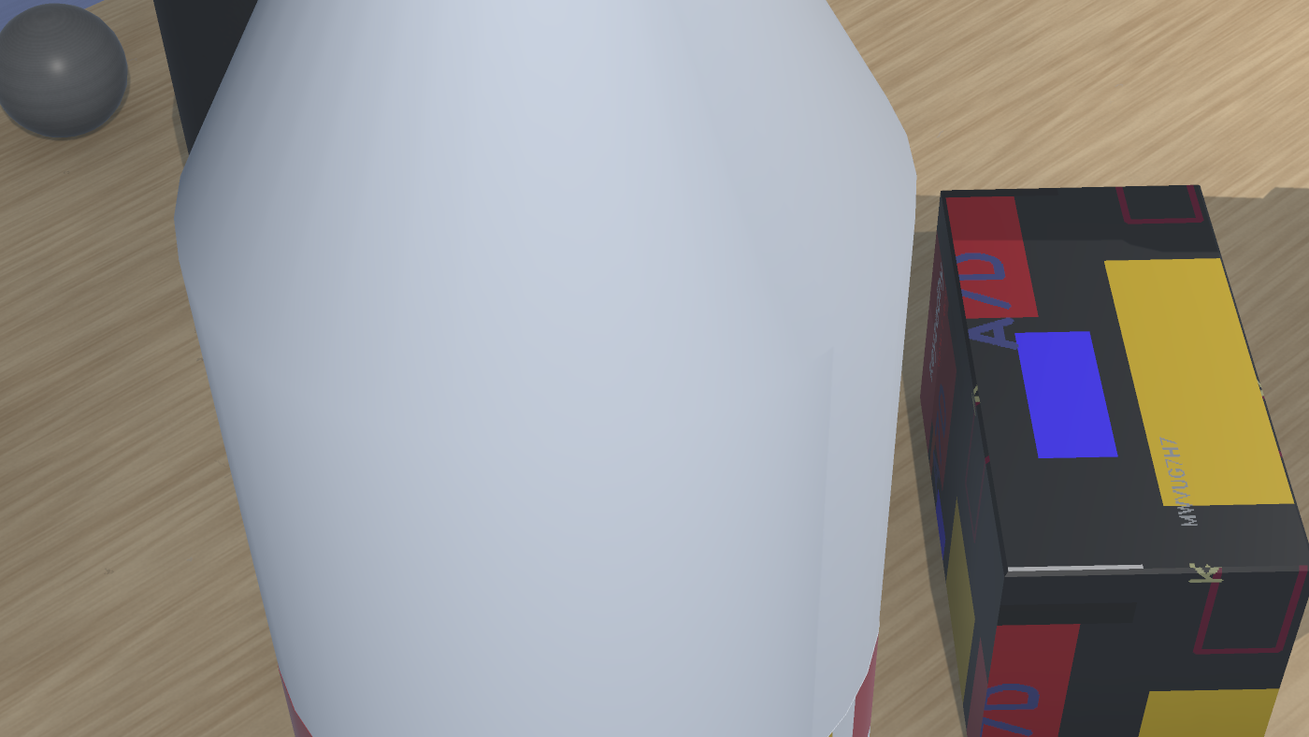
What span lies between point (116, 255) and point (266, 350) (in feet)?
1.260

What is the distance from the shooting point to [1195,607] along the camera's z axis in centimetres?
41.6

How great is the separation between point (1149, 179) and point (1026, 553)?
225mm

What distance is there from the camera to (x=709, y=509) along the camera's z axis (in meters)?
0.229

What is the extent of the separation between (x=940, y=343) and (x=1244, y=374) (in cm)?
7.9

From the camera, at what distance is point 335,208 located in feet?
0.703

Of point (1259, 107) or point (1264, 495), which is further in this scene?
point (1259, 107)

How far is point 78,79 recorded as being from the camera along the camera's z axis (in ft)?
1.978

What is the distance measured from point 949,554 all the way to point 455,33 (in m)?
0.310

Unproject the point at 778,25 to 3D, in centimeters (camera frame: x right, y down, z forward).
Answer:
(1.3, -3.6, 21.8)

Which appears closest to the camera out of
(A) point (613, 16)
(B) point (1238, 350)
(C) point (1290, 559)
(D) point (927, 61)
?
(A) point (613, 16)

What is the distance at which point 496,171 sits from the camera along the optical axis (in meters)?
0.207

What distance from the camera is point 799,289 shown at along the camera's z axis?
0.726 ft

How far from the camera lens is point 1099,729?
44.5cm

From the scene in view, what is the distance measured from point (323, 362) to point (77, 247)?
397 millimetres

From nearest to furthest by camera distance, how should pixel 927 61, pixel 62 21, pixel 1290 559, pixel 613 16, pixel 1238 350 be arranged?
pixel 613 16 < pixel 1290 559 < pixel 1238 350 < pixel 62 21 < pixel 927 61

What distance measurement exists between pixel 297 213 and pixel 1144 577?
0.791ft

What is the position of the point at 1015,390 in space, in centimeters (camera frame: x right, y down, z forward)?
(7.8, 0.5, 44.4)

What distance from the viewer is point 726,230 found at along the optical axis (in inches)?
8.46

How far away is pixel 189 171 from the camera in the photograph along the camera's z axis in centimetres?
24.2

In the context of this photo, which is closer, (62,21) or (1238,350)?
(1238,350)

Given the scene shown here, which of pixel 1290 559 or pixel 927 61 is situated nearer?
pixel 1290 559

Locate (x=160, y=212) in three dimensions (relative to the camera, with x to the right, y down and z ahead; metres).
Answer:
(-0.144, -0.045, 0.603)
